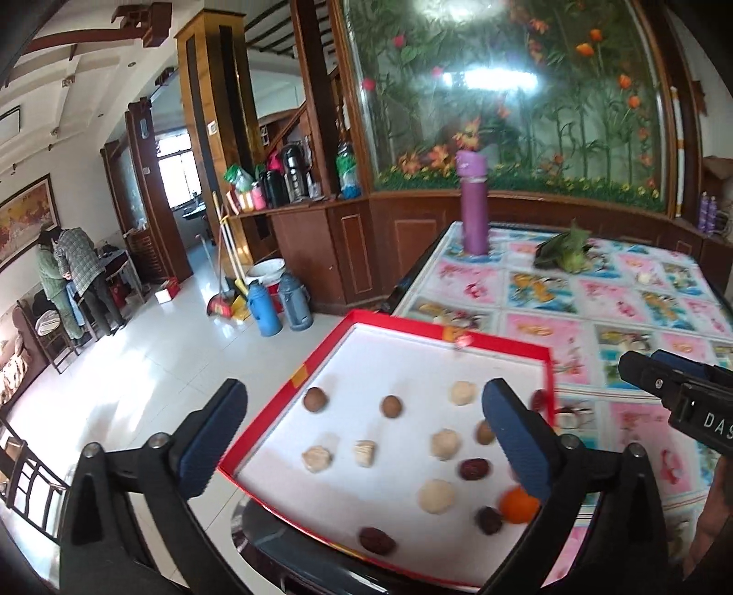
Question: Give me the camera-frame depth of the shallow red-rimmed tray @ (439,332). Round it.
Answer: 0.3 meters

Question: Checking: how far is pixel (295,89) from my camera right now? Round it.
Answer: 3.9 meters

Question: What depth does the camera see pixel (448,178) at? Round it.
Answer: 1.3 meters

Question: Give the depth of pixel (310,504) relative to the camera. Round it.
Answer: 0.2 meters

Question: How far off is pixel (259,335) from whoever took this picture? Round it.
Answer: 1.8 meters

